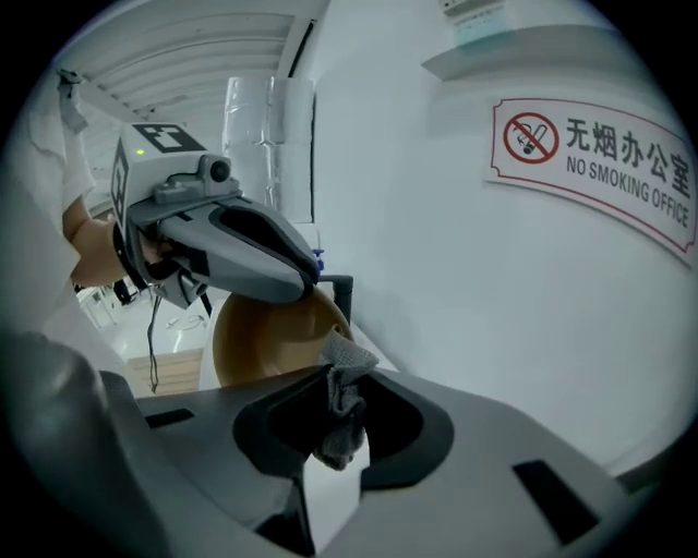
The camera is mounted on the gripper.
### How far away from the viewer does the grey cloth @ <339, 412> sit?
Maybe 8.1 centimeters.

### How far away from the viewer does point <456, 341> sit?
Maybe 22.3 centimeters.

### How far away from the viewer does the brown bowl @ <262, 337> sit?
Maybe 13.5 centimeters.

